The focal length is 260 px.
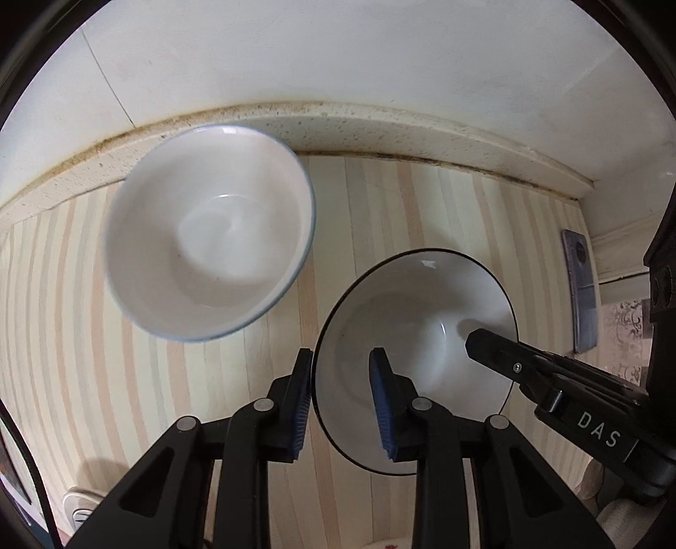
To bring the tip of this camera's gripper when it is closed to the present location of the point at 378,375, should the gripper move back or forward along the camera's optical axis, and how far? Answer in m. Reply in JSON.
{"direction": "back", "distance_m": 0.035}

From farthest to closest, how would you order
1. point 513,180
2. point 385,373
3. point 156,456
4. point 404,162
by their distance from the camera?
point 513,180, point 404,162, point 385,373, point 156,456

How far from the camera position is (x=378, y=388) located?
0.093 metres

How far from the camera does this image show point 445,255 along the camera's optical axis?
0.432ft

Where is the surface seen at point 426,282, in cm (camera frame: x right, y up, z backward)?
(4.9, 0.3, -14.4)

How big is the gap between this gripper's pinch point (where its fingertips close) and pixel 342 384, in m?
0.019

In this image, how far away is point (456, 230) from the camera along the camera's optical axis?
21.0 cm

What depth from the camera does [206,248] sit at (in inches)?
6.39

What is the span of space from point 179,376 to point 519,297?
30.5 centimetres

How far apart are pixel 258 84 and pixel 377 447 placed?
9.57 inches

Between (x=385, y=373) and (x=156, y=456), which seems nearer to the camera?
(x=156, y=456)

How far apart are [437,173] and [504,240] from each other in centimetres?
9.6

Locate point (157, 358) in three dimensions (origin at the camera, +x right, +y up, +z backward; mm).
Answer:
(-133, -52, -149)

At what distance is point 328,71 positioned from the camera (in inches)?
5.31

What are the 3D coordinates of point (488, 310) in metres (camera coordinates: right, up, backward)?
(0.088, -0.014, -0.137)

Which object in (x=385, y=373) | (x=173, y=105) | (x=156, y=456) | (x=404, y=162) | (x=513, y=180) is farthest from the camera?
(x=513, y=180)

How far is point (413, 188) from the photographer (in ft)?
0.684

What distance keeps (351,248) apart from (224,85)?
0.524ft

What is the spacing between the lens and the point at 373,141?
0.201 meters

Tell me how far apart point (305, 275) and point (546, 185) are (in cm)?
35.2

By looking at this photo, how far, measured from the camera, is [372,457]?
10.8cm

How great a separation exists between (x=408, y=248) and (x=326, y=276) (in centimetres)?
7.0

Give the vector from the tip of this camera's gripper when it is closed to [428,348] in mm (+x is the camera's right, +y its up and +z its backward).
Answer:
(56, -4, -24)

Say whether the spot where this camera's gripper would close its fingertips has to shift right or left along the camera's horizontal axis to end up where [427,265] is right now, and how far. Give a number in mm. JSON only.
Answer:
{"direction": "right", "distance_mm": 48}

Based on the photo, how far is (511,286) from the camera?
0.702 ft

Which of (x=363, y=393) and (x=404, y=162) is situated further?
(x=404, y=162)

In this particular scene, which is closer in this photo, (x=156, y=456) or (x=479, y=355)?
(x=156, y=456)
